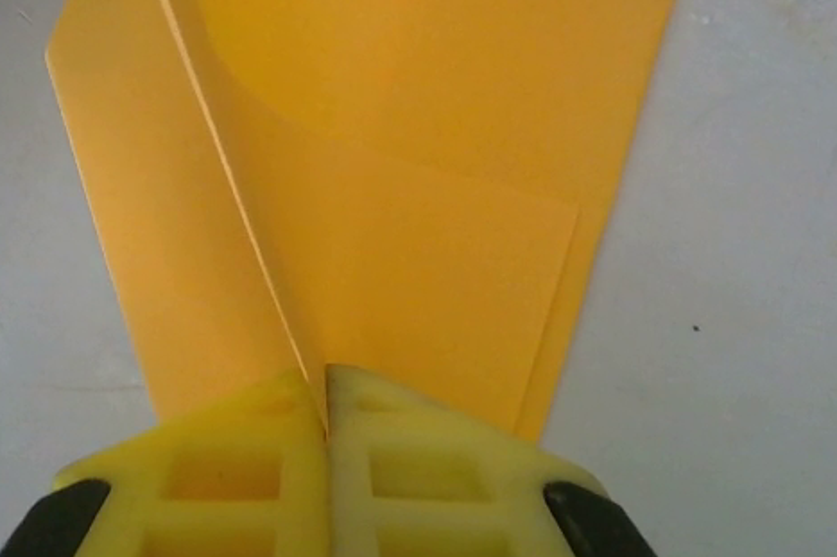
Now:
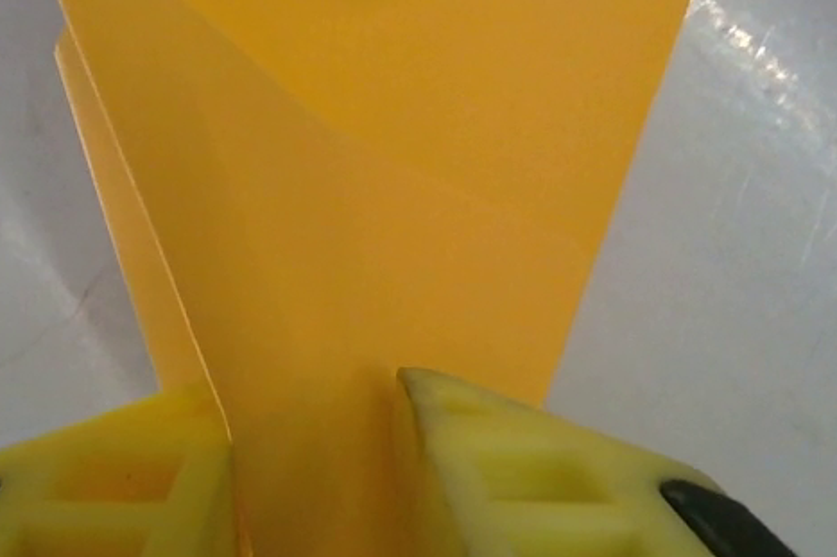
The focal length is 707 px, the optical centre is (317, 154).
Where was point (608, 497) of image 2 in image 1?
on the gripper
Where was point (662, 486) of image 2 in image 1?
on the gripper
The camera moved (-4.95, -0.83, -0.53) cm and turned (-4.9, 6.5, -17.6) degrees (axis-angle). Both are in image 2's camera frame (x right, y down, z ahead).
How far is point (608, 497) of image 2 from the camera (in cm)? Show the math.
In image 1: it moves with the camera, so can't triangulate
Estimated depth ≈ 6.2 cm
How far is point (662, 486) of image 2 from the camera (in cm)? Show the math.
In image 1: it moves with the camera, so can't triangulate
Estimated depth ≈ 6.2 cm
